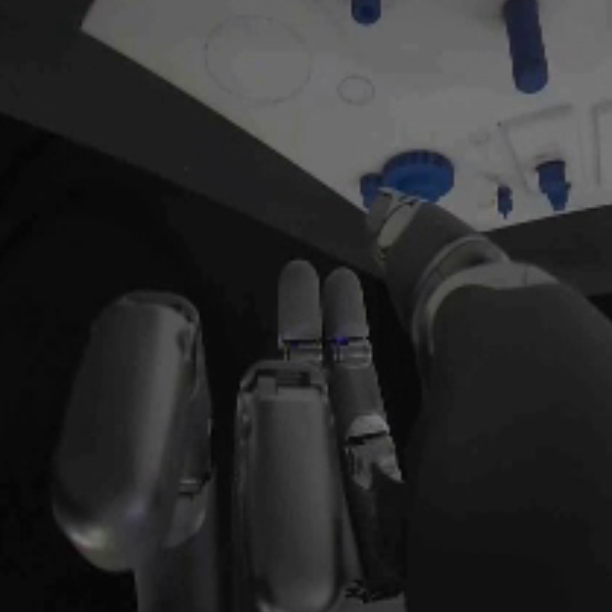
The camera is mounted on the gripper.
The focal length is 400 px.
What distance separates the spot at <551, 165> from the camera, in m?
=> 0.26 m
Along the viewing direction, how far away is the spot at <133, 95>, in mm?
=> 244 mm
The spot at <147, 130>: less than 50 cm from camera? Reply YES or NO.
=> YES
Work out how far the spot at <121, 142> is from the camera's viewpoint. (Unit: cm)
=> 29 cm
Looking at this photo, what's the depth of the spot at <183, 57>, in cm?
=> 21 cm
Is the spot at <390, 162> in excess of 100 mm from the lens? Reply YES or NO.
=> YES
